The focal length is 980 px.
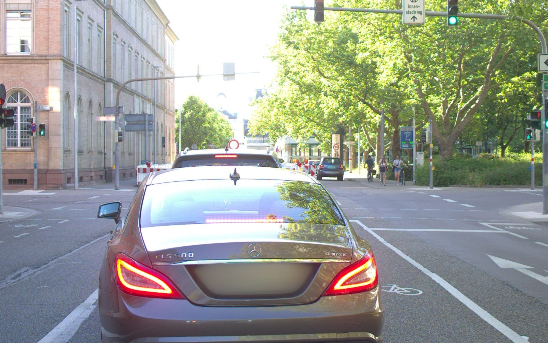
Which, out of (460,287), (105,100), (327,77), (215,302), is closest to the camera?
(215,302)

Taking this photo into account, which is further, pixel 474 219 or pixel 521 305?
pixel 474 219

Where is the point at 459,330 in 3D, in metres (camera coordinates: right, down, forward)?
(1.66, 1.43, 8.69)

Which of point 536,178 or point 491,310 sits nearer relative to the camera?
point 491,310

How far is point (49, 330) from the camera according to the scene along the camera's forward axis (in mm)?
8755

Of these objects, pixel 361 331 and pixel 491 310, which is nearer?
pixel 361 331

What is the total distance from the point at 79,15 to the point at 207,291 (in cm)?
4293

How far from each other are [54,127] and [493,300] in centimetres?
3587

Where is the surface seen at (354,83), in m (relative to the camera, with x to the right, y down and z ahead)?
(5.54, -5.72, 66.28)

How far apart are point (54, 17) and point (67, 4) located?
2.70 feet

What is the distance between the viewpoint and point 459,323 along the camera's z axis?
356 inches

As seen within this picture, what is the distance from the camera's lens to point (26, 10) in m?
44.4

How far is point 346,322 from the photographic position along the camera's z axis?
568 cm

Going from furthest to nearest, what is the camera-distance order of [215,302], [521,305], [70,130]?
[70,130] → [521,305] → [215,302]

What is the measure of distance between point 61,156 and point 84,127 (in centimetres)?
165

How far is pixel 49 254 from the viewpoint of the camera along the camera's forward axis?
51.4 ft

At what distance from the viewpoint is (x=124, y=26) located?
58623 mm

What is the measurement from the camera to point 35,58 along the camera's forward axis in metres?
44.2

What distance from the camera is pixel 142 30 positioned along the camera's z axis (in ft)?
217

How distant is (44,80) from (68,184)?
4.83 m

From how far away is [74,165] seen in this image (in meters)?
45.6

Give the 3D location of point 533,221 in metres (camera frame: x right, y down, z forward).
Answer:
(6.65, 1.34, 24.89)

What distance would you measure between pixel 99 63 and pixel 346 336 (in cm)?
4857
